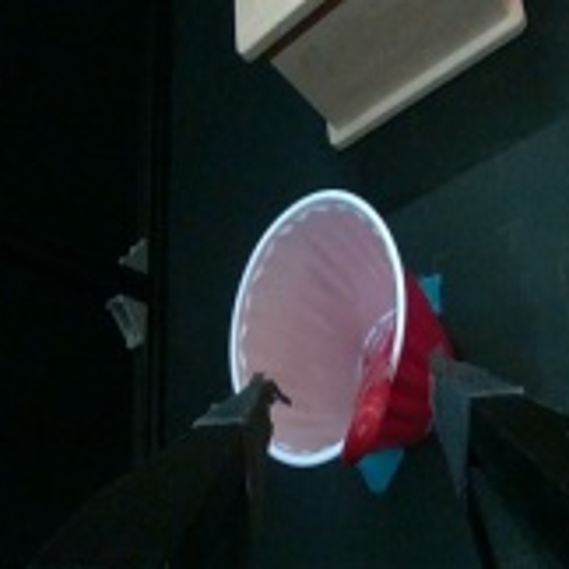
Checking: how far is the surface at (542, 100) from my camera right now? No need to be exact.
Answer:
312 millimetres
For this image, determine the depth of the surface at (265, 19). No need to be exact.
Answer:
320 millimetres
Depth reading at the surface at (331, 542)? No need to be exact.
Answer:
342 millimetres
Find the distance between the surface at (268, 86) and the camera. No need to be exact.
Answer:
470 millimetres
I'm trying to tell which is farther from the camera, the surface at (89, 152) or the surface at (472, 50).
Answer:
The surface at (89, 152)
